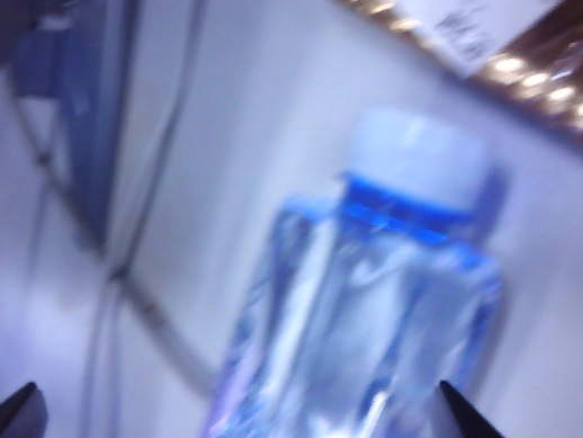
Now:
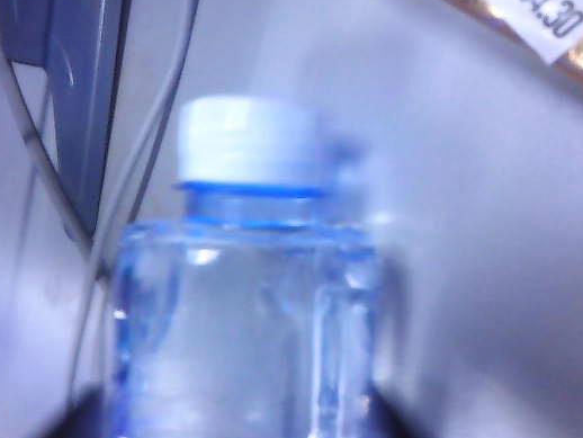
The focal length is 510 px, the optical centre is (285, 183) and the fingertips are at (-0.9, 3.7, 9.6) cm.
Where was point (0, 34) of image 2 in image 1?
[12, 72]
